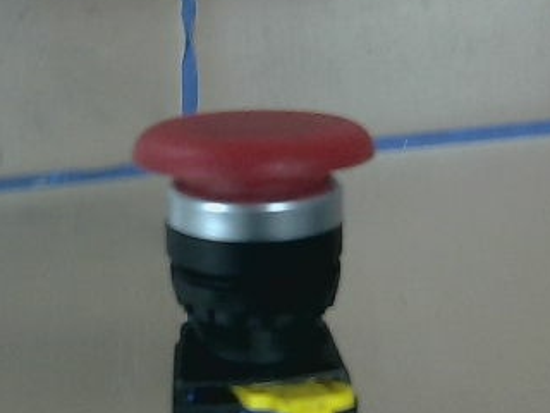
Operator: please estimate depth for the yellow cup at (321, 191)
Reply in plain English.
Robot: No yellow cup in view, so I can't say.
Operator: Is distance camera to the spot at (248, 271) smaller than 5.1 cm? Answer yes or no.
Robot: No
